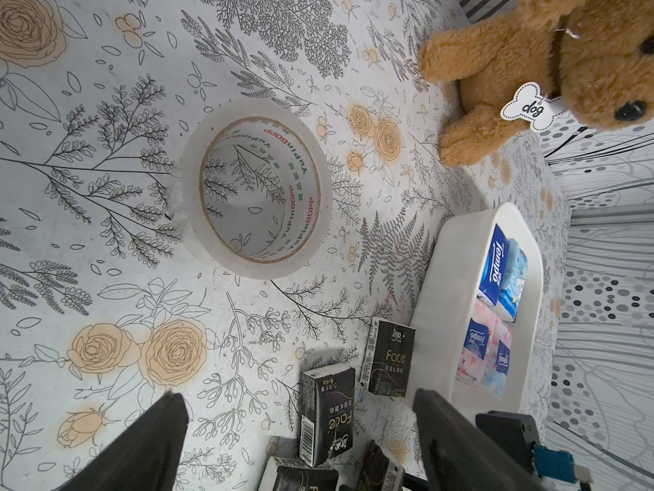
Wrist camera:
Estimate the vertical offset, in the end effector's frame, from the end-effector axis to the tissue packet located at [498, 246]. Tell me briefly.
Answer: Move 4.4 centimetres down.
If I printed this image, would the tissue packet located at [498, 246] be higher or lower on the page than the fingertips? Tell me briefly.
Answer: The tissue packet located at [498, 246] is higher in the image.
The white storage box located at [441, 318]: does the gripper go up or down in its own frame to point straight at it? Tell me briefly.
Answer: Shift down.
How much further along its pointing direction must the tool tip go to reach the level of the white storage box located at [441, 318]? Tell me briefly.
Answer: Looks like 15.4 centimetres.
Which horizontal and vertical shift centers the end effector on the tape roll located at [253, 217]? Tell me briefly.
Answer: Jog 3.1 centimetres left and 1.3 centimetres up.
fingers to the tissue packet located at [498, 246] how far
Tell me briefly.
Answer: 29.9 centimetres.
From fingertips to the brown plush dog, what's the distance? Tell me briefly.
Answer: 33.6 centimetres from the fingertips.
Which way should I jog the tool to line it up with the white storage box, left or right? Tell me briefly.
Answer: From what I can see, right.
